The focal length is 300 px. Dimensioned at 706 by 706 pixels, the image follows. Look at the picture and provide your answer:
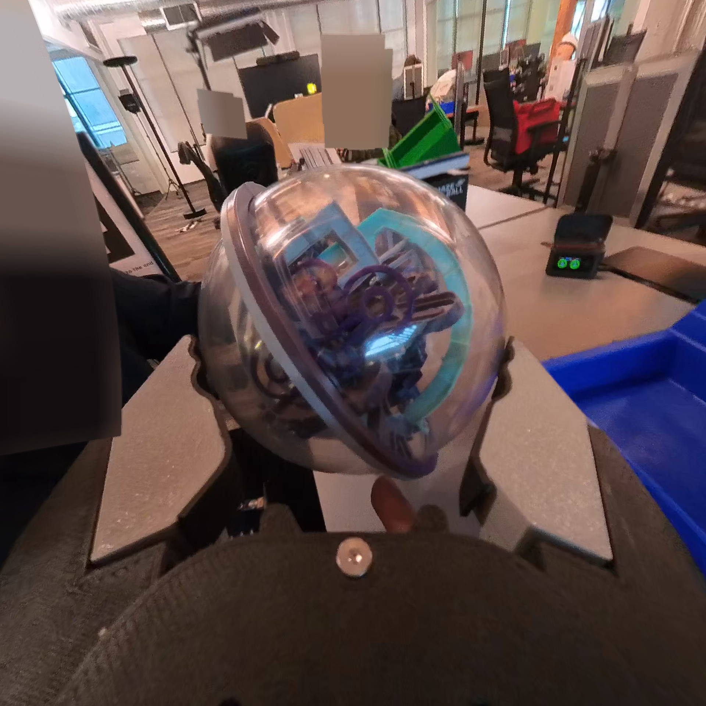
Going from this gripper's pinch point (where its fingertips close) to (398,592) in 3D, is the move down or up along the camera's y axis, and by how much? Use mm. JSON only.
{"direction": "down", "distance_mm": 51}

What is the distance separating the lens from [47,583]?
4.9 centimetres

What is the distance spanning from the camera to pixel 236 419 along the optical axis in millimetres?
115

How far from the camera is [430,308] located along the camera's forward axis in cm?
10.6

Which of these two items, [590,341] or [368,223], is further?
[590,341]

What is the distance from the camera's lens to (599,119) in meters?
0.70

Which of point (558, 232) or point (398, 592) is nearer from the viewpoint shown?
point (398, 592)

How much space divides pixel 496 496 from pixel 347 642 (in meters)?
0.04

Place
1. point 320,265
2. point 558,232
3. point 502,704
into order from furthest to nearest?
point 558,232
point 320,265
point 502,704

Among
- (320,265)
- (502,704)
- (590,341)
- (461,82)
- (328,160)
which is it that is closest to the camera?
(502,704)

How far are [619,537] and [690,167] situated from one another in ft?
8.74

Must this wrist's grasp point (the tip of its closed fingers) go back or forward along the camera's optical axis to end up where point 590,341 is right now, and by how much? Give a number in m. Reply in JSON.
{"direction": "forward", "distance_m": 0.257}

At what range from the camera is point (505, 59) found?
15.423 ft

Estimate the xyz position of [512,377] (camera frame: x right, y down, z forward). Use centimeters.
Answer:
(5.3, 0.8, 9.8)

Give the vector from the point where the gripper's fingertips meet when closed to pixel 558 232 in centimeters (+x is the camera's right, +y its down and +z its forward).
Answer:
(37.0, -20.2, 37.9)

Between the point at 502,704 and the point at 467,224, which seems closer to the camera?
the point at 502,704

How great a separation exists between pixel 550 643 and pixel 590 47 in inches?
105.71

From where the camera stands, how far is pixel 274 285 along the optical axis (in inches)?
3.78

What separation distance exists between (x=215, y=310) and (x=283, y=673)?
9.8 cm

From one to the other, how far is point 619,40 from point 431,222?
643.4cm

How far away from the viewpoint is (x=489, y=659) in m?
0.04

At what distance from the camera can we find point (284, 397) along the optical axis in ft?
0.33

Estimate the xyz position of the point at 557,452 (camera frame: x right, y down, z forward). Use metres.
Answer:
(0.051, 0.025, 0.073)

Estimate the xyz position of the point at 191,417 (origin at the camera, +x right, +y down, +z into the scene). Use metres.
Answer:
(-0.044, 0.018, 0.082)

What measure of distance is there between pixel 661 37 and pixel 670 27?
5.14 inches

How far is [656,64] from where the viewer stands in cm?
58.1

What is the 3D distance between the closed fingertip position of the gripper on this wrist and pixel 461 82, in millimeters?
2038
